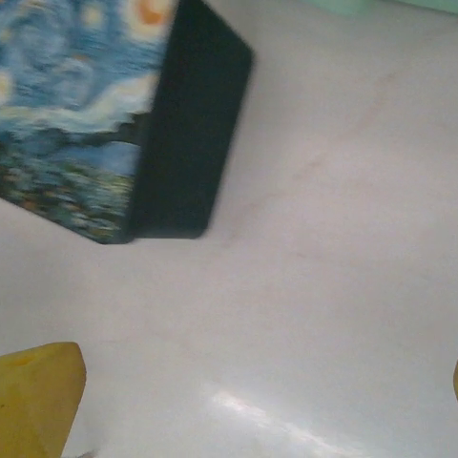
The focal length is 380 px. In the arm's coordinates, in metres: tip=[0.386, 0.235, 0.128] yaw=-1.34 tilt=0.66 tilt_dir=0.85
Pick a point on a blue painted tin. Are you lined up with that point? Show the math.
Blue painted tin: at (57, 114)
Where the gripper would land if it went straight down: (357, 305)
Gap right in the picture ≈ -0.132 m
Gap up in the picture ≈ 0.096 m
Picture right, in the arm's axes = (cos(yaw), sin(yaw)) = (cos(-1.34), sin(-1.34)) = (0.229, -0.973)
Picture up, in the arm's axes = (-sin(yaw), cos(yaw)) = (0.973, 0.229)
Move = gap right * picture right + gap up * picture up = -0.132 * (0.229, -0.973) + 0.096 * (0.973, 0.229) = (0.063, 0.150) m
Goal = tip + move = (0.386, 0.235) + (0.063, 0.150) = (0.449, 0.385) m
Length of the move = sqrt(0.063^2 + 0.150^2) = 0.163 m
Lined up (within 0.02 m)? 0.163 >= 0.02, so no
